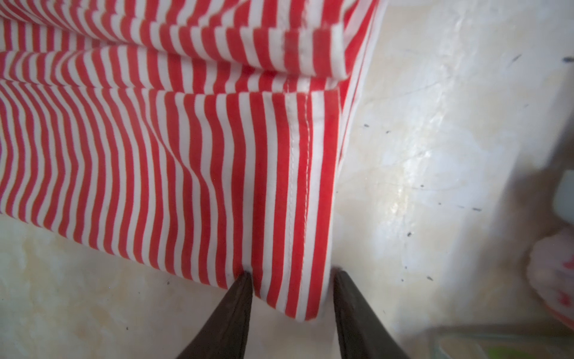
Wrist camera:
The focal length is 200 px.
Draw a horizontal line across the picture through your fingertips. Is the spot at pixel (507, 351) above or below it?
Below
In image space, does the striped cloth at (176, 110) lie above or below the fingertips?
Above
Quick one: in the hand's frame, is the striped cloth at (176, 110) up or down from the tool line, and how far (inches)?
Up: 2.8 in
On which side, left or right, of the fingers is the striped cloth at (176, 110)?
Left
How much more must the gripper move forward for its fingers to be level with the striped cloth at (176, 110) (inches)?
1.1 in
